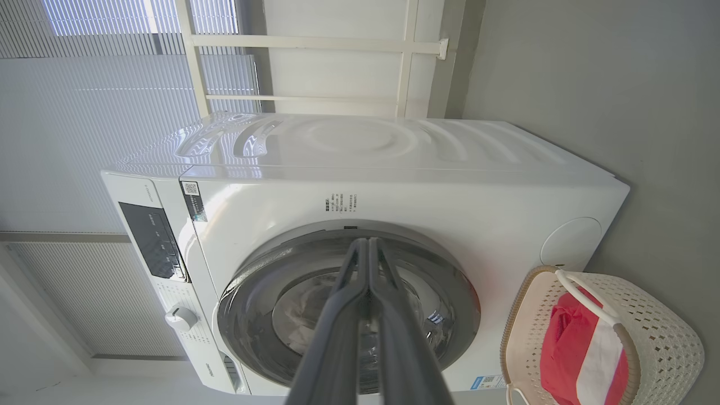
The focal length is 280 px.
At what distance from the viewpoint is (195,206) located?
383 millimetres

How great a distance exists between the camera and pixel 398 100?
3.291ft

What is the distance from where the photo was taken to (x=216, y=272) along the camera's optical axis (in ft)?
1.449

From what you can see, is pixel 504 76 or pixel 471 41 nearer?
pixel 504 76

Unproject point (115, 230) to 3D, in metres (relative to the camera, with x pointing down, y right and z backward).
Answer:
(0.139, -1.120, -1.241)

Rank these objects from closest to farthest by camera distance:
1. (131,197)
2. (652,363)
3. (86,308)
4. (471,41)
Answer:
(652,363) → (131,197) → (471,41) → (86,308)

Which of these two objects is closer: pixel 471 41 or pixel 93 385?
pixel 471 41

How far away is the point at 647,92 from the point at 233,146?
0.630 metres

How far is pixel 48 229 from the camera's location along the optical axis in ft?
3.985

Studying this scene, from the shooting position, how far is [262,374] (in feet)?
1.700

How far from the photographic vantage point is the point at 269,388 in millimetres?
609

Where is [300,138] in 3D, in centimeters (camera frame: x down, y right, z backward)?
(-11.1, -10.2, -48.9)

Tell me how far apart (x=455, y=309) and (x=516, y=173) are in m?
0.230

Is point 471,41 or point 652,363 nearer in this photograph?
point 652,363

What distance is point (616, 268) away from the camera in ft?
1.362

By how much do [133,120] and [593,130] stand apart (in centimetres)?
138.6

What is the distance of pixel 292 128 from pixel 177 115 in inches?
29.89

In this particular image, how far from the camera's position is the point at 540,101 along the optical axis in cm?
60.2

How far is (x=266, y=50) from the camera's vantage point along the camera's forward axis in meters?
0.920

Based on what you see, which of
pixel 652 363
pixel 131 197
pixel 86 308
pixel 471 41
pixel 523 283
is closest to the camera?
pixel 652 363

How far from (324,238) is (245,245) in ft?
0.431

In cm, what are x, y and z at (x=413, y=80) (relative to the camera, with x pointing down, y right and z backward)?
(-44.4, 20.3, -100.9)

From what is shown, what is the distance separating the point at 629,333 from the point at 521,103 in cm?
55.0
